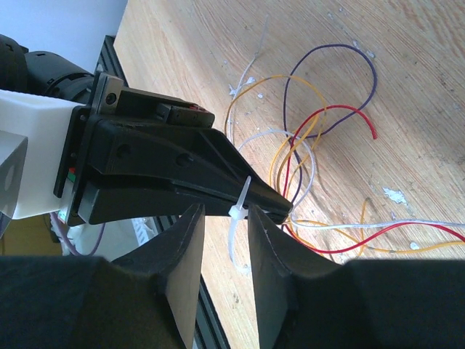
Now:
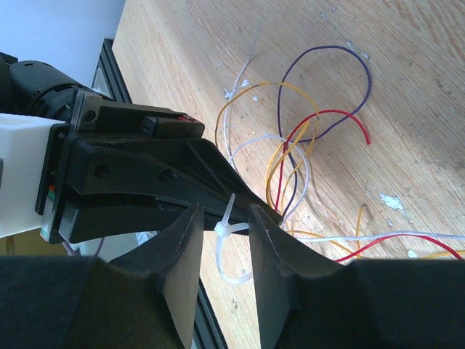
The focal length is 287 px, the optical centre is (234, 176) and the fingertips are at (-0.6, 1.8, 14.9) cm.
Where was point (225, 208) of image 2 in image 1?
[239, 193]
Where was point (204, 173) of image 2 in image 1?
[217, 161]
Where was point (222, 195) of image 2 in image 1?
[236, 182]
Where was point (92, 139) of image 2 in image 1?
[114, 120]
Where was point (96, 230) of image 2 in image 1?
[115, 211]
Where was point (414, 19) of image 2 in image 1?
[419, 20]
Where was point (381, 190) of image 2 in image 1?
[384, 185]
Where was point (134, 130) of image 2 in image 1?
[149, 116]
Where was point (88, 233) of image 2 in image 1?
[107, 214]
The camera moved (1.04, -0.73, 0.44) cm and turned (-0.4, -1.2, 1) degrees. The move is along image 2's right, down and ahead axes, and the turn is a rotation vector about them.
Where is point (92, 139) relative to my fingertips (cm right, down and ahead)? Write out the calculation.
In image 1: (114, 120)
Lens distortion: small
Corrected for the turn = (114, 120) rotated by (0.4, 1.2, -1) degrees = (120, 120)
Parallax in x = 120 - 92 = 28 px
Pixels from centre = 120 - 234 = -114 px
Depth = (focal length * move right - pixels from centre * move ahead) / parallax = (287 * 1.04 - (-114) * 0.44) / 28 = (298.48 - (-50.16)) / 28 = 348.64 / 28 = 12.5 cm
Right of the camera = (x - centre x) * depth / focal length = (92 - 234) * 12.5 / 287 = -6.2 cm
Down from the camera = (y - centre y) * depth / focal length = (139 - 176) * 12.5 / 287 = -1.6 cm
From the fingertips = (right, down, depth) - fingertips = (-6.2, -1.6, 12.5) - (-0.6, 1.8, 14.9) = (-5.6, -3.4, -2.4) cm
Would closing now pinch that exact spot? no
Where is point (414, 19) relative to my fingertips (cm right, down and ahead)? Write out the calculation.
In image 1: (419, 20)
Lens distortion: small
Corrected for the turn = (419, 20) rotated by (0.4, 1.2, -1) degrees = (426, 12)
Parallax in x = 426 - 414 = 12 px
Pixels from centre = 426 - 234 = 192 px
Depth = (focal length * move right - pixels from centre * move ahead) / parallax = (287 * 1.04 - 192 * 0.44) / 12 = (298.48 - 84.48) / 12 = 214 / 12 = 17.8 cm
Right of the camera ≈ 11.4 cm
Down from the camera ≈ -9.9 cm
From the fingertips = (right, down, depth) - fingertips = (11.4, -9.9, 17.8) - (-0.6, 1.8, 14.9) = (12.0, -11.7, 2.9) cm
Would closing now pinch that exact spot? no
